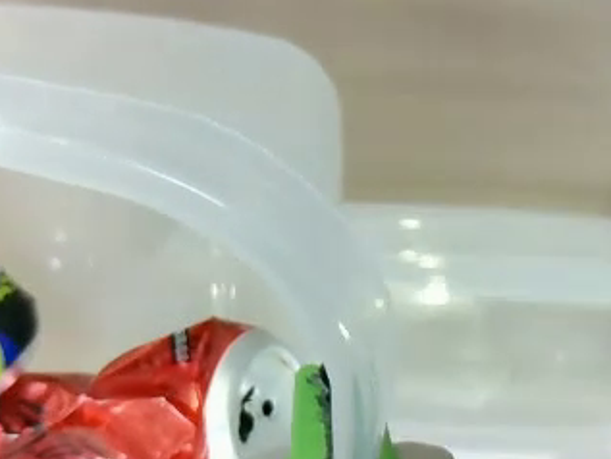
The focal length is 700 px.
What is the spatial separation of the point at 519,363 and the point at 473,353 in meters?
0.03

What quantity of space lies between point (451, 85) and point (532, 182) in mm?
61

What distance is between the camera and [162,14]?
300 millimetres

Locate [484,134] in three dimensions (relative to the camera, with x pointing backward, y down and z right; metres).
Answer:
(-0.310, -0.044, 0.081)

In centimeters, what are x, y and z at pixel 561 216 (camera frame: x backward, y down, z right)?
(-32.4, -0.7, 12.4)

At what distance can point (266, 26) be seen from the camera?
298 millimetres

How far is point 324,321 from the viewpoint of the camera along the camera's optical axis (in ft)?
0.37

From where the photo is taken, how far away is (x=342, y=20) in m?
0.29

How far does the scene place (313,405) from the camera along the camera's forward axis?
12.2 centimetres

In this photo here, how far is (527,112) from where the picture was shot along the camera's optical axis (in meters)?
0.30

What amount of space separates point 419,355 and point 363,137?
126 millimetres

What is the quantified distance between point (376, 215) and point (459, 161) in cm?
4.7

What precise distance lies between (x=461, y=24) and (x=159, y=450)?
214mm

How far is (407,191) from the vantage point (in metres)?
0.33

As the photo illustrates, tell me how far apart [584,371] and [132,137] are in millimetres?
327

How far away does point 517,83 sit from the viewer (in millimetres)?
297

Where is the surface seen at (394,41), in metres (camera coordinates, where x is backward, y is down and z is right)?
(-0.295, -0.082, 0.038)

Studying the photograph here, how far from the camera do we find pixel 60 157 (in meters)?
0.11
